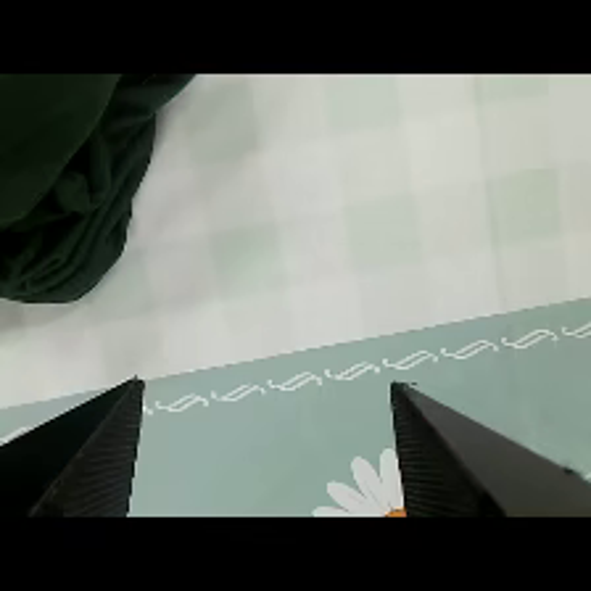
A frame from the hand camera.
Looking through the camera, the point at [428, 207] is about 13.9 inches away.
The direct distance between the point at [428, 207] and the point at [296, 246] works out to 3.0 inches.
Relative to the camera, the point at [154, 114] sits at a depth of 13.6 inches.
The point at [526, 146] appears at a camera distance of 13.6 inches.
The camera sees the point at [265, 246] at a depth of 14.2 inches.
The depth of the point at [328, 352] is 14.7 inches.
